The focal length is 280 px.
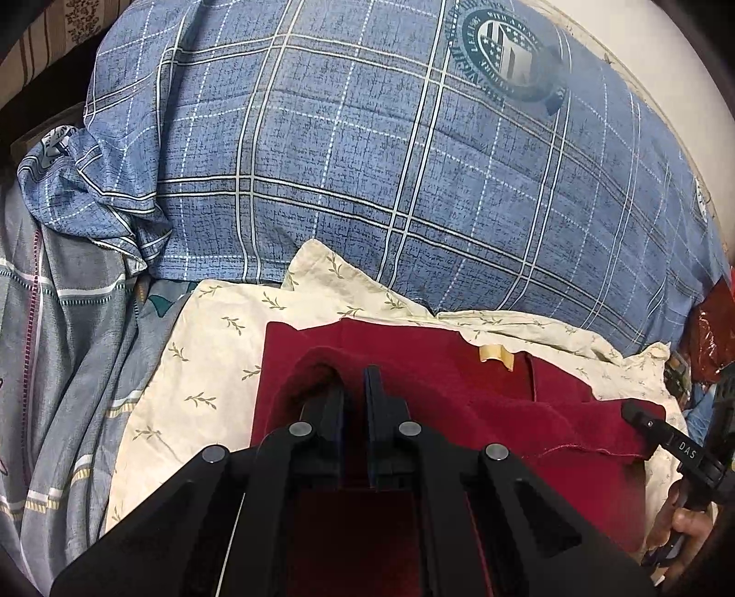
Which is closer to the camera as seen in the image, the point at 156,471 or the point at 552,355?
the point at 156,471

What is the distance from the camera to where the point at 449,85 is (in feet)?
0.655

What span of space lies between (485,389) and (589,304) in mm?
221

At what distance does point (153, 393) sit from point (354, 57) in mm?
331

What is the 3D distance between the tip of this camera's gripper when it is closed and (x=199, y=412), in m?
0.116

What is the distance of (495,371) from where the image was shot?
235 mm

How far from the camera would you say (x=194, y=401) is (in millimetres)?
166

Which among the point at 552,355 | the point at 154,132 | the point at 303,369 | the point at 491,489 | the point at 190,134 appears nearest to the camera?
the point at 491,489

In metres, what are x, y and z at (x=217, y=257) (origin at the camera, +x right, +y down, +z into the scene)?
(-0.144, -0.045, 0.275)

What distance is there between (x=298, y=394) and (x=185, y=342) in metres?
0.153

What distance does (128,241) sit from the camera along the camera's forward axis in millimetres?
214

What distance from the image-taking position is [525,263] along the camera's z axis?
0.262 metres

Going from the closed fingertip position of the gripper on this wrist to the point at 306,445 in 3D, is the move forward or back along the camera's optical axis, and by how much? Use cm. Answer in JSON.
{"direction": "back", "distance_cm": 5.9}

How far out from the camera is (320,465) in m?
0.067

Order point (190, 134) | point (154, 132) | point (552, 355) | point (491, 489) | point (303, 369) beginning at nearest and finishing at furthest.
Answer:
point (491, 489) < point (303, 369) < point (154, 132) < point (190, 134) < point (552, 355)

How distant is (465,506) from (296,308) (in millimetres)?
220

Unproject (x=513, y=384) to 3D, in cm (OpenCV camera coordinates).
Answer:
(15.4, 8.1, 23.5)

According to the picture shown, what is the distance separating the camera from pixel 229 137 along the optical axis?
0.211 meters

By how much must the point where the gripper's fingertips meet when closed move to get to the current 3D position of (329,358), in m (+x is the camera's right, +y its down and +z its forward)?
(-0.009, -0.012, -0.022)

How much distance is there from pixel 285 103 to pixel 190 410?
0.261m

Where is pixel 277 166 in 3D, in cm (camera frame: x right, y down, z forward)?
(-6.8, -11.8, 22.4)

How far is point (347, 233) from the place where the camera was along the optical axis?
25.2 centimetres

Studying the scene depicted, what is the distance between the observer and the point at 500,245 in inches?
10.10

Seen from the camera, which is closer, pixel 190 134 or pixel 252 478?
pixel 252 478

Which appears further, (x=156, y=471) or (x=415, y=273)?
(x=415, y=273)

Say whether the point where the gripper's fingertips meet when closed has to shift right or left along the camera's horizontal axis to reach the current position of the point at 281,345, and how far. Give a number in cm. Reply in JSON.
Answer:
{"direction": "left", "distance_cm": 4.7}

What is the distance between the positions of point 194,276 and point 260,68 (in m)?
0.226
